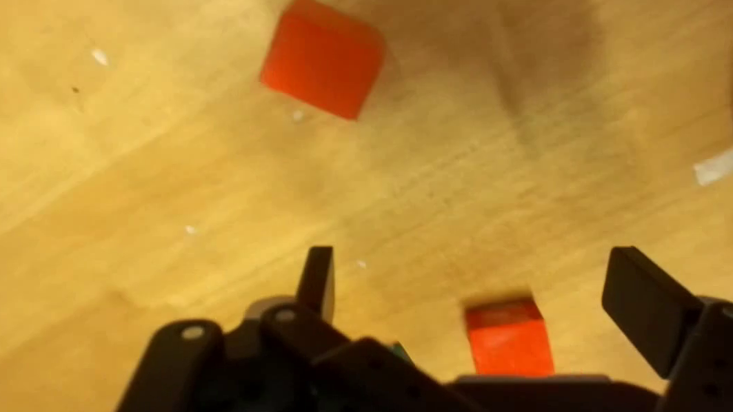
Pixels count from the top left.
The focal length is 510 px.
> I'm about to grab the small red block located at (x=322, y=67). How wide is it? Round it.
4 centimeters
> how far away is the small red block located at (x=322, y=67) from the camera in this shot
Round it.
17 centimeters
